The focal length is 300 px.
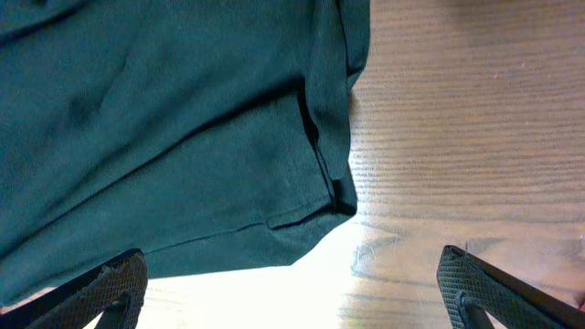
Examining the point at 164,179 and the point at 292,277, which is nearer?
the point at 164,179

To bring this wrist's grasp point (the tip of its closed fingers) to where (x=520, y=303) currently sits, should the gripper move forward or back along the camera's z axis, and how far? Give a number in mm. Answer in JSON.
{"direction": "back", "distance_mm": 32}

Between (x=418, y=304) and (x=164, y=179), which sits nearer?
(x=164, y=179)

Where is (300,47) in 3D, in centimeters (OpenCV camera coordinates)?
(0.6, -7.2, 18.3)

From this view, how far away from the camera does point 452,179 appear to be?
0.213 meters

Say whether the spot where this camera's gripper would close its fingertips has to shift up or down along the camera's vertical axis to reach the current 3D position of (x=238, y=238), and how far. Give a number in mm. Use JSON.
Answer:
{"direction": "down", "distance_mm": 29}

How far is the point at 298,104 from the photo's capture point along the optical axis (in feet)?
0.605

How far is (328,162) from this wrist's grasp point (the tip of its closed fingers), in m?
0.106

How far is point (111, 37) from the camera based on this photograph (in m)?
0.192

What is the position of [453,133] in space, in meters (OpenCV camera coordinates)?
(0.111, -0.020, 0.200)

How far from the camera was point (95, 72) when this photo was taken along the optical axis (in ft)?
0.664

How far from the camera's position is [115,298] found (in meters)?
0.080

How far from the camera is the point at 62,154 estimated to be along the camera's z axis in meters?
0.231

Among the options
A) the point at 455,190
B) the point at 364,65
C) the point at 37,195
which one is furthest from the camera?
the point at 37,195

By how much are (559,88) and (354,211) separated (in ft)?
0.494

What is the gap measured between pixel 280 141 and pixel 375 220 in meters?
0.101

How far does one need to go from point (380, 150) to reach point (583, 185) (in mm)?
143

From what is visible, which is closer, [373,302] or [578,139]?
[578,139]

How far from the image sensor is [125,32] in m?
0.190

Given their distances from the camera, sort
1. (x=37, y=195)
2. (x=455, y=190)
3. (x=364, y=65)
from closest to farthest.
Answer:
1. (x=364, y=65)
2. (x=455, y=190)
3. (x=37, y=195)

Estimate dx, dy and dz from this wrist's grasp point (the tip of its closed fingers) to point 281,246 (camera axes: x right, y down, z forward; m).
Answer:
(-0.006, 0.032, 0.145)

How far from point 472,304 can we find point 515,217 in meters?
0.184

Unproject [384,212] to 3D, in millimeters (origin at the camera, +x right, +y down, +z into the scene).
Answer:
(74, 38, 230)

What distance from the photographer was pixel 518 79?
0.181 meters

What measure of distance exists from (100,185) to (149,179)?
44 millimetres

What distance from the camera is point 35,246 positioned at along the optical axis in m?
0.264
